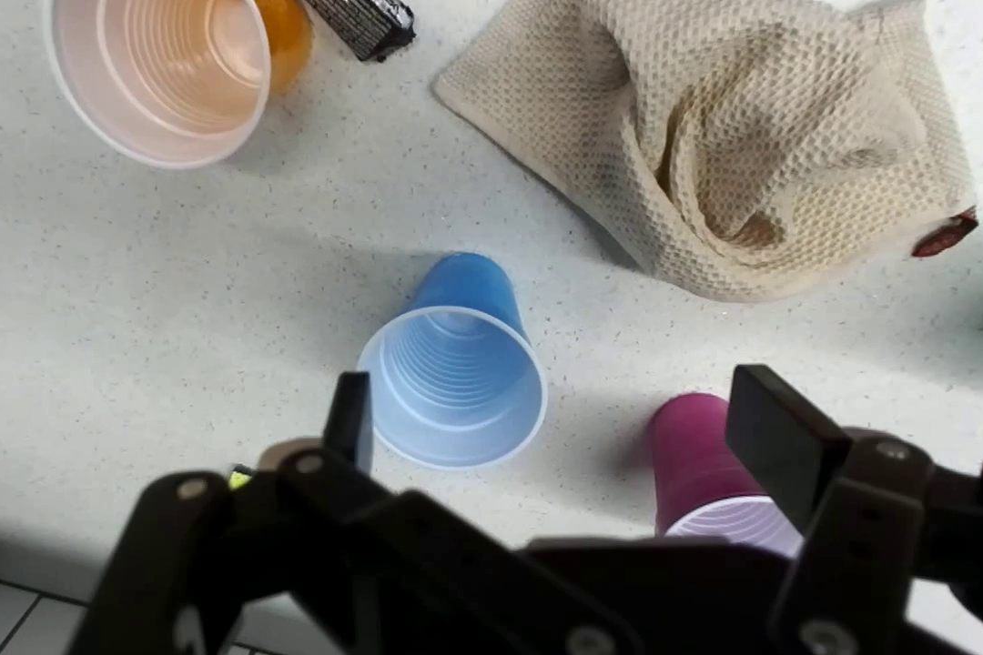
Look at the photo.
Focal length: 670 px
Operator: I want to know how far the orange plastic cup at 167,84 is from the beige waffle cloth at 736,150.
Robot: The distance separating the orange plastic cup at 167,84 and the beige waffle cloth at 736,150 is roughly 27.0 cm.
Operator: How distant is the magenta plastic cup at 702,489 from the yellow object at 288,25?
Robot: Measured point to point, the yellow object at 288,25 and the magenta plastic cup at 702,489 are 30.8 cm apart.
